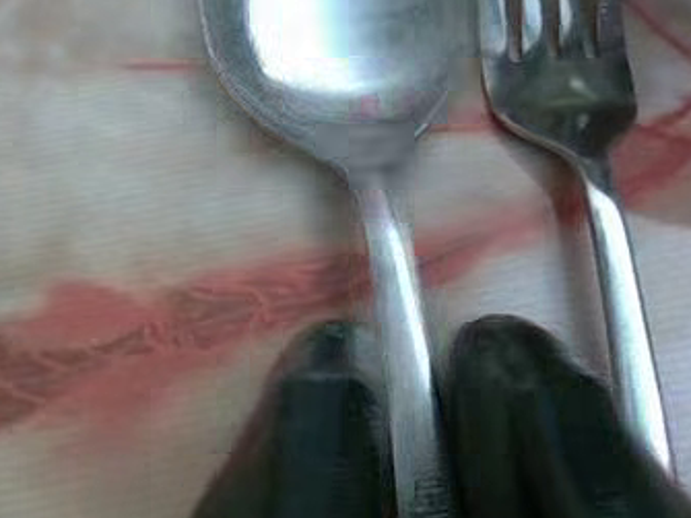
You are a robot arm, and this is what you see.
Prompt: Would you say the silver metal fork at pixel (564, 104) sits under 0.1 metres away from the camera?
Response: No

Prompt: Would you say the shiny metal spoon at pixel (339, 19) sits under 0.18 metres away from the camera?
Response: Yes

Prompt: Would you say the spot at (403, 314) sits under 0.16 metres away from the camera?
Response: Yes

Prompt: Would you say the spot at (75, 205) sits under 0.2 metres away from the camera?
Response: Yes

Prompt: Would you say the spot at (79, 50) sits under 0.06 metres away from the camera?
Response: No

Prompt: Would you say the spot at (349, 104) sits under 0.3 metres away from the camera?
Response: Yes

